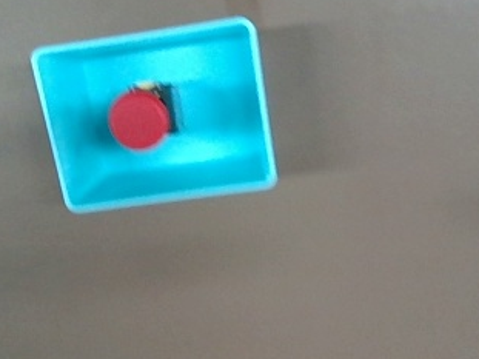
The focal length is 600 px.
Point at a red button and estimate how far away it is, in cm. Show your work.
Pixel: (137, 114)
Endpoints: (118, 98), (160, 141)
Apparent size = √((160 - 118)² + (141 - 98)²) = 60 px
Physical size ≈ 3.7 cm
Depth = focal length · physical size / apparent size = 600 · 3.7 / 60 = 37.0 cm
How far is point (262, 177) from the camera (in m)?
0.40
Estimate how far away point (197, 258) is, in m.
0.49
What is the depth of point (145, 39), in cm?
38.2
